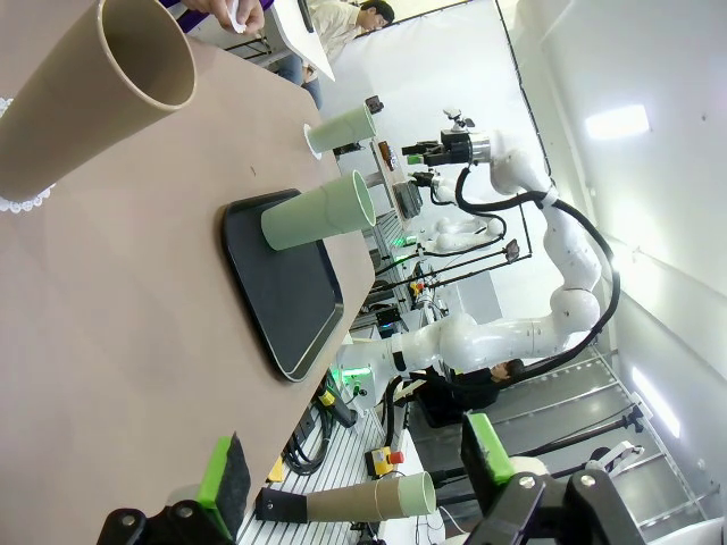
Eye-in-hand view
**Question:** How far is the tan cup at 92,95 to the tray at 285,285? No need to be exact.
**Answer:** 480 mm

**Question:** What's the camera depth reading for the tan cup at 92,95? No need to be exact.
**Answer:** 158 mm

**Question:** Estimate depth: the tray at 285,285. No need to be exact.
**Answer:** 628 mm

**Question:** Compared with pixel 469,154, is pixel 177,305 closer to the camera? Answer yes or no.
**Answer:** yes

